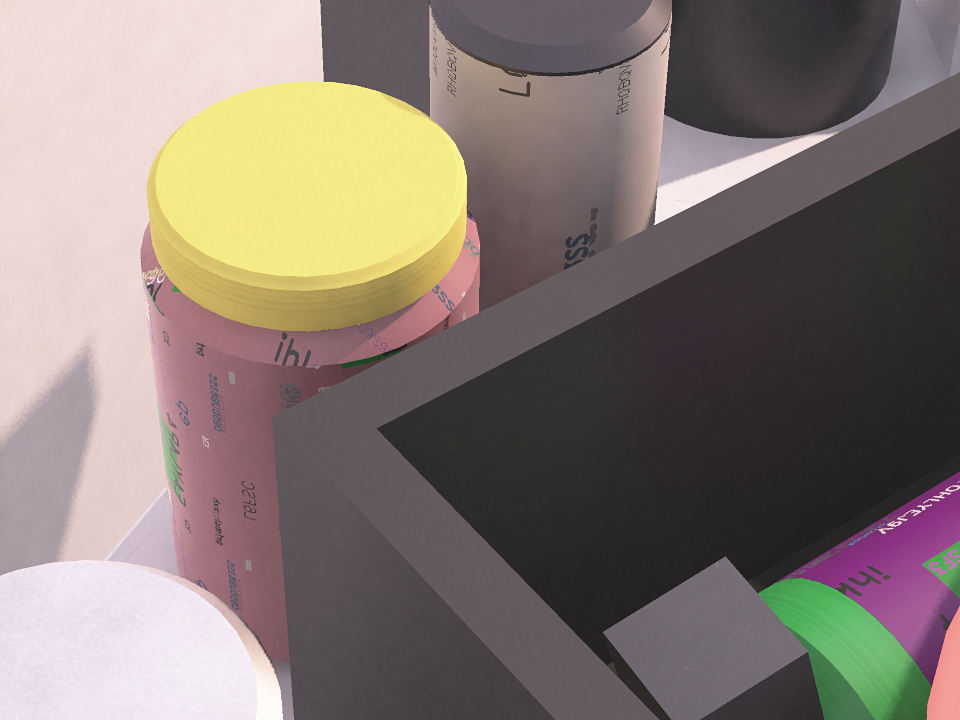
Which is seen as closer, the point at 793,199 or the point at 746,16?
the point at 793,199

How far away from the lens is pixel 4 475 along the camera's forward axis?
100.3 centimetres

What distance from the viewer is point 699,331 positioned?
491 mm

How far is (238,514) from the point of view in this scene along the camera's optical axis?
0.516 metres

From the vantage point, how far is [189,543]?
540 mm

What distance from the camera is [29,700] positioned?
1.344 ft

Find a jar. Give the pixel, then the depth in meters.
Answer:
(286, 298), 0.470 meters

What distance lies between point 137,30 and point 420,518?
588mm

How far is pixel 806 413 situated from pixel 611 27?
10.0 cm

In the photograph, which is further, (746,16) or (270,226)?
(746,16)

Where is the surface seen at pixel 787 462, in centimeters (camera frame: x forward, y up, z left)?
(54.7, -2.3, -7.0)

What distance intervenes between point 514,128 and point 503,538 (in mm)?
90

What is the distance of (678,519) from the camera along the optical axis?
20.95 inches

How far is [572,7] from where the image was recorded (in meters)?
0.513

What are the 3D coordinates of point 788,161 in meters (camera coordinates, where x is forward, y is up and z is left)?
(0.499, 0.041, -0.064)

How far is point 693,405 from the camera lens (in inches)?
19.97

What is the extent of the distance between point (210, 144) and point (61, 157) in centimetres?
47.5

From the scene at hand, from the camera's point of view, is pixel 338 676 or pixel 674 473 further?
pixel 674 473
